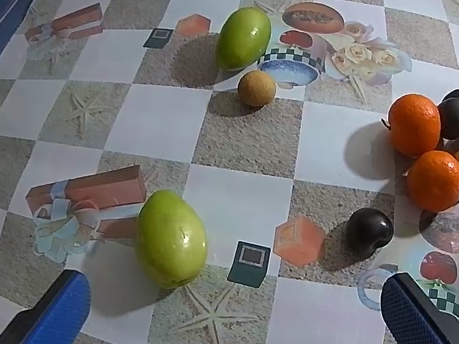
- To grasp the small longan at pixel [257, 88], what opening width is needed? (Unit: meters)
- 0.025 m
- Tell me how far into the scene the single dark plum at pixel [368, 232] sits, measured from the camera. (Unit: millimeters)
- 177 mm
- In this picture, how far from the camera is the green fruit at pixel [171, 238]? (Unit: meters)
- 0.171 m
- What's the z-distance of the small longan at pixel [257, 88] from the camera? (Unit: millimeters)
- 224 mm
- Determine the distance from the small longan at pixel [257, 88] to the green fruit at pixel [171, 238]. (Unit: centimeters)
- 11.2 cm
